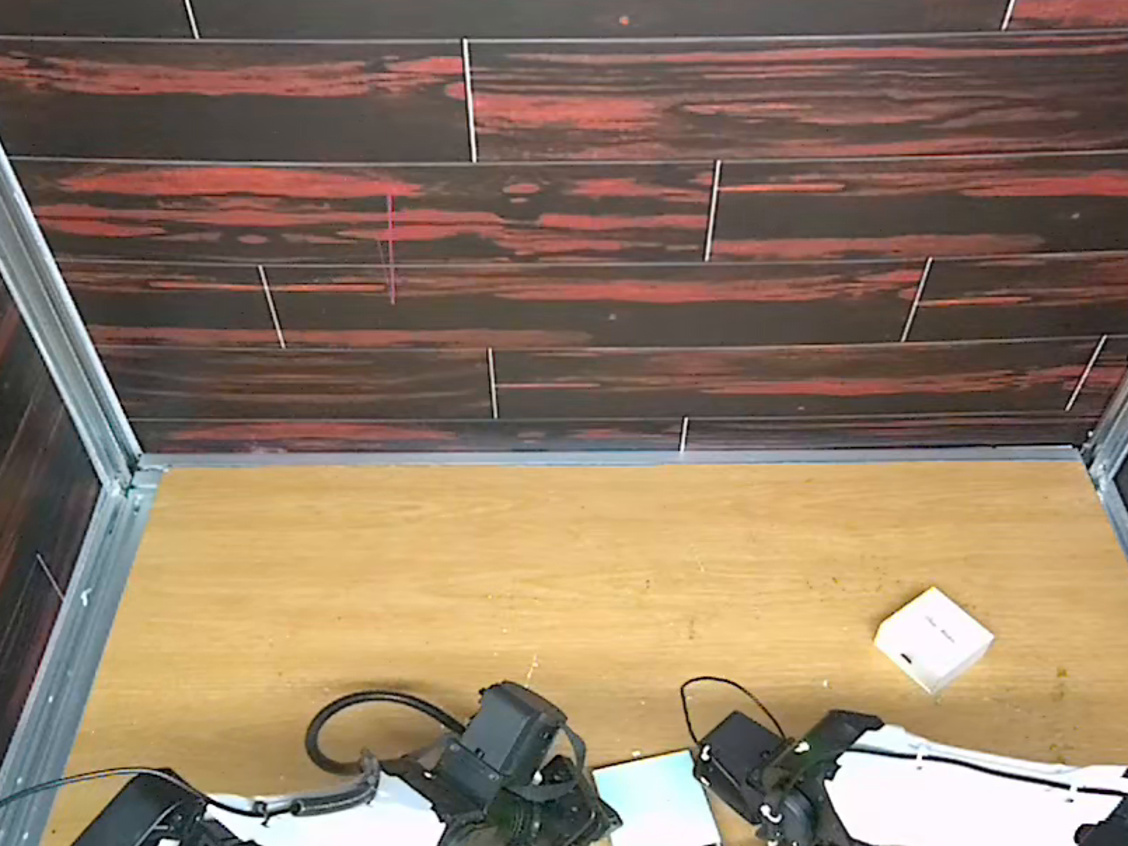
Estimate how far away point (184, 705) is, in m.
1.020
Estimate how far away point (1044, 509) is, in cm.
117.6
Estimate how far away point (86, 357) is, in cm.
112.8
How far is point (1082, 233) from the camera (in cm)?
101.8
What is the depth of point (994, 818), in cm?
54.4
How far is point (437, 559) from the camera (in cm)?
114.5
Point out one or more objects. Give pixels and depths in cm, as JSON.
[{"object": "small white jewelry box", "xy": [938, 640], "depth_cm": 102.6}]
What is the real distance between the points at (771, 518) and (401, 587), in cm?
42.3
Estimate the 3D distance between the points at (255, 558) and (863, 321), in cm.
70.6
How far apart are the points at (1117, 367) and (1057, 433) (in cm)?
11.3
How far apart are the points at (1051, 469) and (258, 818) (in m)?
1.045
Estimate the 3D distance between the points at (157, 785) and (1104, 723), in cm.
87.6
